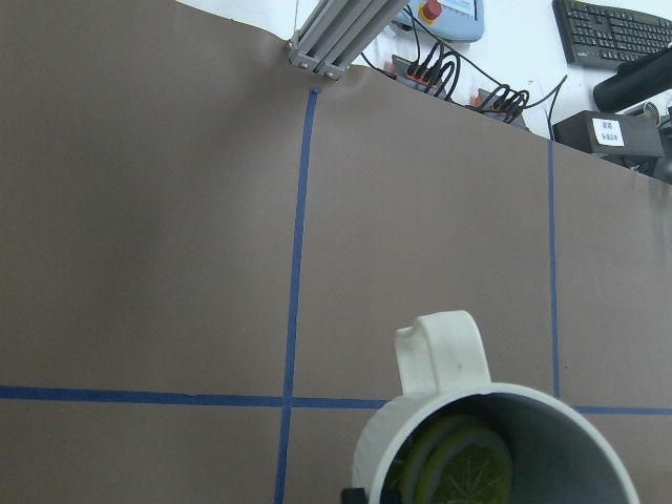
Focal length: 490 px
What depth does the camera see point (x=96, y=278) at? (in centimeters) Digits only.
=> 43.1
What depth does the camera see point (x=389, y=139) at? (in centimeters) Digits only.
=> 60.8
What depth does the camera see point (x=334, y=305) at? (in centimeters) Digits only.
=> 53.4
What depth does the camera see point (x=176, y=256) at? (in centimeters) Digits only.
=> 46.6
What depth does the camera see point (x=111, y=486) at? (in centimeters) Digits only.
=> 40.8
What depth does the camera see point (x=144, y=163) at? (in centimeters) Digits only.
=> 46.7
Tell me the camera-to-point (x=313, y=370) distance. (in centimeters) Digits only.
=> 50.9
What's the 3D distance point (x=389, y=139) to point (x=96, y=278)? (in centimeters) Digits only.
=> 36.8
